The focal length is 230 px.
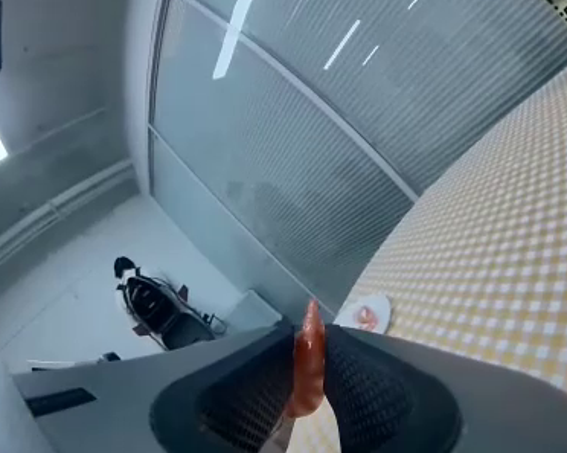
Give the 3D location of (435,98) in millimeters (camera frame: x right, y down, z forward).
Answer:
(489, -419, 593)

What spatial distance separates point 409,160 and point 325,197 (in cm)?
45.1

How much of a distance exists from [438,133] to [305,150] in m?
0.571

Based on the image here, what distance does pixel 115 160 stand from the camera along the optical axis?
8.746 ft

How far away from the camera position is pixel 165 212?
2.585 metres

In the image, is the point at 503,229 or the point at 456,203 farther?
the point at 456,203

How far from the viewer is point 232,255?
2114 mm

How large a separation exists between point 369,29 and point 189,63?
3.374 ft

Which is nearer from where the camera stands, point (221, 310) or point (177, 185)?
point (177, 185)

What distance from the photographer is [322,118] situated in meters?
0.884

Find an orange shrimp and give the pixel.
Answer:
[307, 362]

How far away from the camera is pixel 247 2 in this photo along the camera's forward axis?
0.737m

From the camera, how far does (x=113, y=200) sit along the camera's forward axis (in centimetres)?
257.9

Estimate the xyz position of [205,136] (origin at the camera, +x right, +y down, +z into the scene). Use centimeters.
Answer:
(-51.4, -57.2, 140.1)

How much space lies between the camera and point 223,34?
0.895 meters

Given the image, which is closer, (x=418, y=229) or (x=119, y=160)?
(x=418, y=229)

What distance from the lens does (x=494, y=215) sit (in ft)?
0.862

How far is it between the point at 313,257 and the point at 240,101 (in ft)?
3.281
